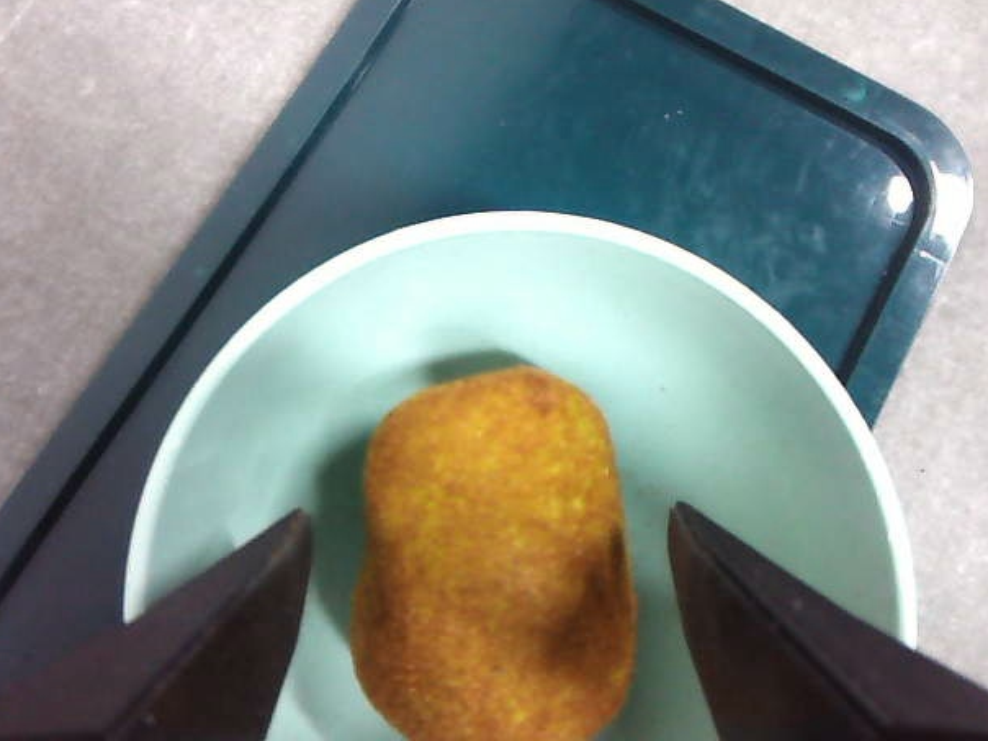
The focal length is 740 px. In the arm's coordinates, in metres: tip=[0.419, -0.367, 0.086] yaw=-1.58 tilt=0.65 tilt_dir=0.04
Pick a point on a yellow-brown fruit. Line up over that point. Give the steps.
Yellow-brown fruit: at (498, 570)
Spot straight below the gripper: (500, 529)
Error right in the image ≈ 0.000 m
Error up in the image ≈ -0.007 m
Image right, in the arm's axes = (cos(yaw), sin(yaw)) = (cos(-1.58), sin(-1.58)) = (-0.009, -1.000)
Image up, in the arm's axes = (-sin(yaw), cos(yaw)) = (1.000, -0.009)
Move = error right · image right + error up · image up = 0.000 · (-0.009, -1.000) + (-0.007) · (1.000, -0.009) = (-0.007, 0.000) m
Goal = tip + move = (0.419, -0.367) + (-0.007, 0.000) = (0.412, -0.367) m
Length of the move = √((-0.007)² + 0.000²) = 0.007 m
Lined up already (within 0.02 m)? 0.007 < 0.02, so yes
